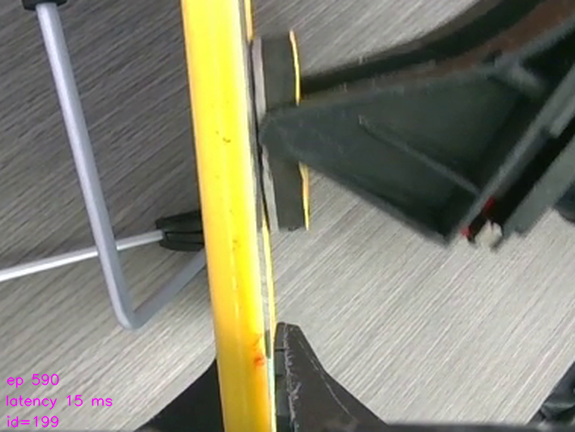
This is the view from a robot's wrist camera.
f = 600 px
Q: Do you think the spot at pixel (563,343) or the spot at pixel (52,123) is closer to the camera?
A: The spot at pixel (52,123)
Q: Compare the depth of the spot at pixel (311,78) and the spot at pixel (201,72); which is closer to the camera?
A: The spot at pixel (201,72)
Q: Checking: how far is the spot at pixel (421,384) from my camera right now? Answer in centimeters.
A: 37.0 cm
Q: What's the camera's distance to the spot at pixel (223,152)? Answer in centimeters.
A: 7.1 cm
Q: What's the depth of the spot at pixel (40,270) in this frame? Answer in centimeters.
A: 24.4 cm
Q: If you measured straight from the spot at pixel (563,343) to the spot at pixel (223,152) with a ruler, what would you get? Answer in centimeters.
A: 45.2 cm
